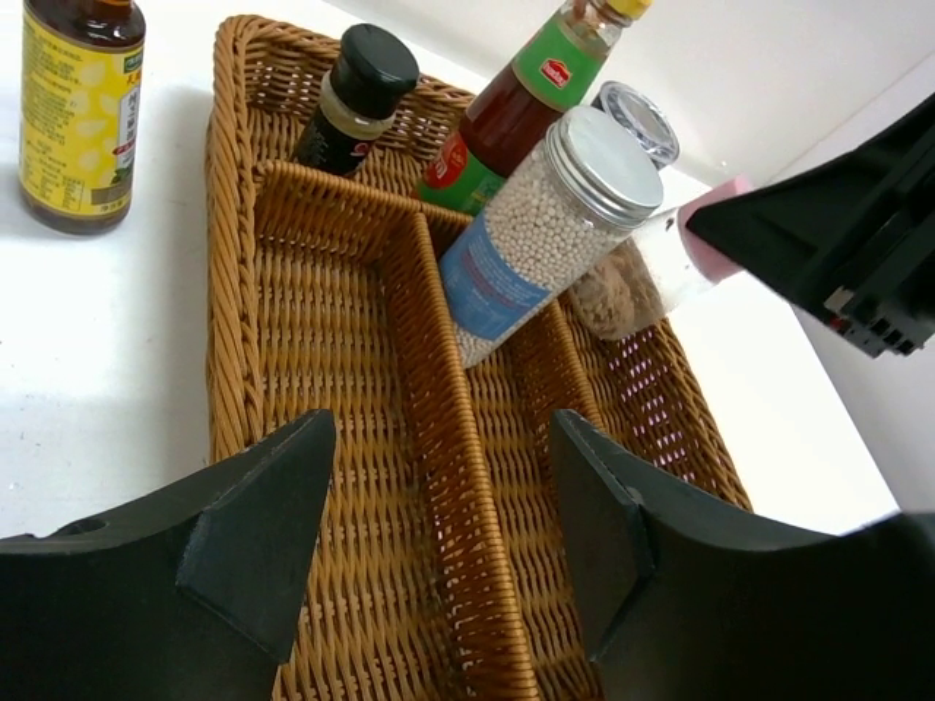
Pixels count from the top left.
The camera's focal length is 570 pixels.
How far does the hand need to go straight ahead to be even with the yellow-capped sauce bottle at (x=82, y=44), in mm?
Around 127 millimeters to go.
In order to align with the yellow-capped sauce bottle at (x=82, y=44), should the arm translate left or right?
Left, I think.
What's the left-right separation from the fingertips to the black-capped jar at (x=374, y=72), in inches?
1.3 inches to the left or so.
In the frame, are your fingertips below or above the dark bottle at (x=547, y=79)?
The fingertips appear below the dark bottle at (x=547, y=79) in the frame.
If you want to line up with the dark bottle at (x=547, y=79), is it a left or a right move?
For the dark bottle at (x=547, y=79), it's right.
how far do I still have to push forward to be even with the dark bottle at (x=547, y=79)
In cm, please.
The dark bottle at (x=547, y=79): 20.3 centimeters.
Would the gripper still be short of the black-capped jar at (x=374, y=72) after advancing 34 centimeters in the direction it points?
no
